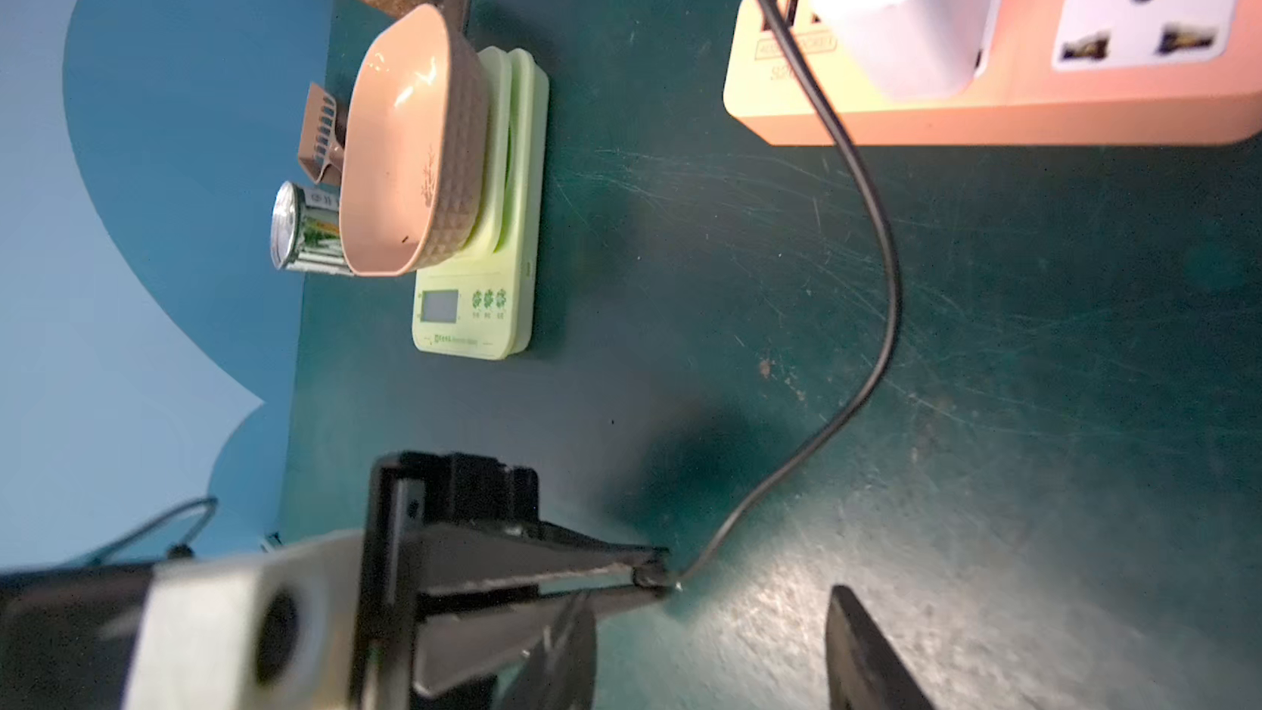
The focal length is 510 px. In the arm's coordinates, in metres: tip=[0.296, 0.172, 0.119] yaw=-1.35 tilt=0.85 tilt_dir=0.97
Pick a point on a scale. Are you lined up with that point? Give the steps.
Scale: pixel (476, 303)
Going straight down, the gripper lands at: (891, 523)
Error right in the picture ≈ -0.258 m
Error up in the picture ≈ 0.100 m
Picture right, in the arm's axes = (cos(yaw), sin(yaw)) = (cos(-1.35), sin(-1.35)) = (0.219, -0.976)
Picture up, in the arm's axes = (-sin(yaw), cos(yaw)) = (0.976, 0.219)
Move = error right × picture right + error up × picture up = -0.258 × (0.219, -0.976) + 0.100 × (0.976, 0.219) = (0.041, 0.274) m
Target = tip + move = (0.296, 0.172) + (0.041, 0.274) = (0.337, 0.446) m
Distance to move = √(0.041² + 0.274²) = 0.277 m
Lined up (within 0.02 m)? 0.277 ≥ 0.02, so no
